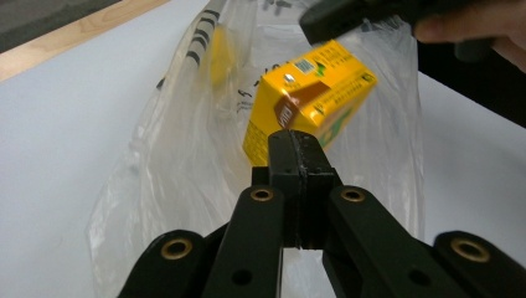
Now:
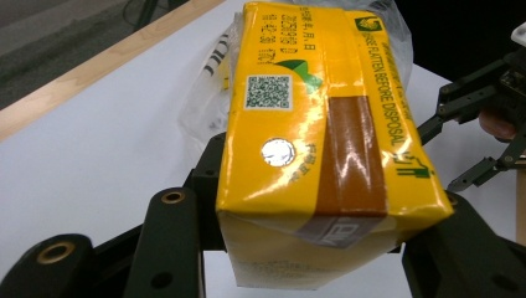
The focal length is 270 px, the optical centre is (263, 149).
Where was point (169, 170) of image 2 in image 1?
[58, 236]
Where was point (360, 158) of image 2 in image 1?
moved
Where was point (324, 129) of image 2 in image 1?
moved
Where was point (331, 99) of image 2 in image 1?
moved
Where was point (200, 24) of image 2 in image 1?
[158, 15]
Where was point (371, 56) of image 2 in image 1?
moved
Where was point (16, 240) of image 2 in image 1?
out of view
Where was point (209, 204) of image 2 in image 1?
on the gripper
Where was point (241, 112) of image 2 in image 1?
moved
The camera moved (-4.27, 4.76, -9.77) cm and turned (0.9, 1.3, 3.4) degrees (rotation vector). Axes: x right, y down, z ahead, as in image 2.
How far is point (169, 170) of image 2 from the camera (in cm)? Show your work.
Same point in image 1: (58, 236)
Lens distortion: small
With the camera's turn undone = (58, 236) rotated by (-0.9, -1.3, -3.4) degrees = (53, 255)
Disparity in x = 53 − 169 = -116 px
Pixels from centre = 53 − 263 = -210 px
Depth = (focal length × move right − pixels from centre × move ahead) ÷ disparity = (270 × (-4.27) − (-210) × (-9.77)) ÷ (-116) = (-1152.9 − 2051.7) ÷ (-116) = -3204.6 ÷ (-116) = 27.6 cm
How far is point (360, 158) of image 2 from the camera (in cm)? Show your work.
Same point in image 1: it moved, so can't triangulate
Estimated depth ≈ 6.3 cm
